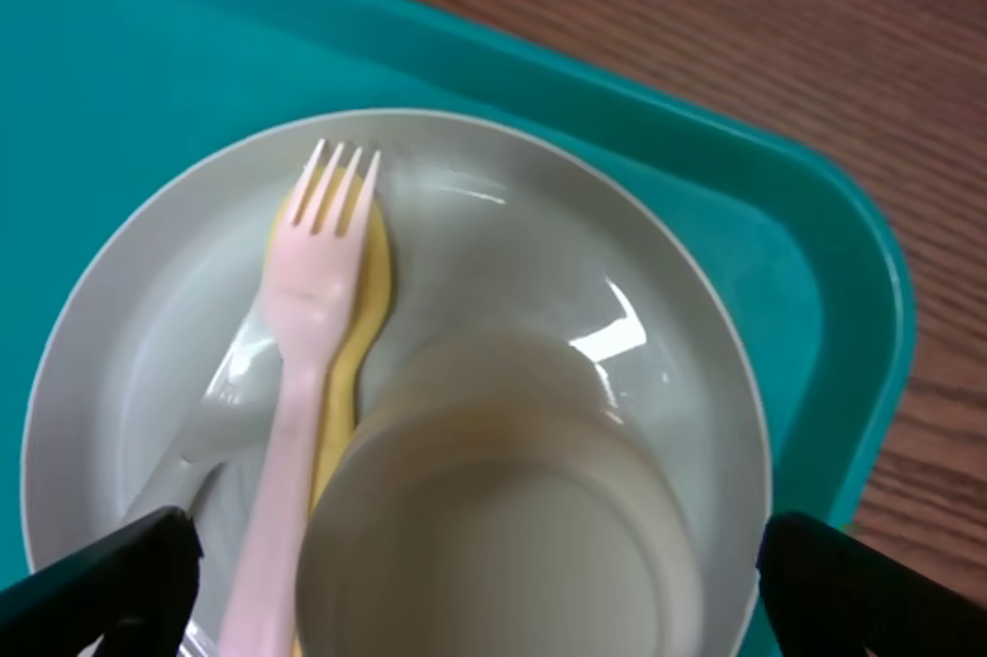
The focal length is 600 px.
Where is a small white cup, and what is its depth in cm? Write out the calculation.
Position in the image: (512, 461)
Opposite edges: (326, 492), (671, 492)
Size in pixels = 671 − 326 = 345 px
Physical size ≈ 4.9 cm
Depth = focal length × physical size ÷ size in pixels = 600 × 4.9 ÷ 345 = 8.5 cm
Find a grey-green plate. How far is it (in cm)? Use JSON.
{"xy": [141, 324], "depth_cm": 16.3}
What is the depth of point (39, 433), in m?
0.155
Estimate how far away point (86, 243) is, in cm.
17.4
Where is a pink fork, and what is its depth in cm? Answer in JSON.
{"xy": [308, 343], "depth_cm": 15.2}
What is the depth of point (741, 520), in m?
0.156
